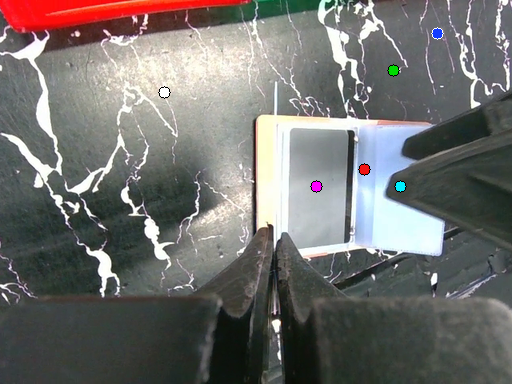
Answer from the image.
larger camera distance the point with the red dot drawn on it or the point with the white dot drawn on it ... the point with the red dot drawn on it
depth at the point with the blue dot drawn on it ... 283 millimetres
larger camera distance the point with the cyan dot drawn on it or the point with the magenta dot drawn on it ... the point with the magenta dot drawn on it
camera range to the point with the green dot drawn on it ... 272 millimetres
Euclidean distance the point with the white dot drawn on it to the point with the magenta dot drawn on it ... 117 millimetres
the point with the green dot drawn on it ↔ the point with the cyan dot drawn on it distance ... 158 millimetres
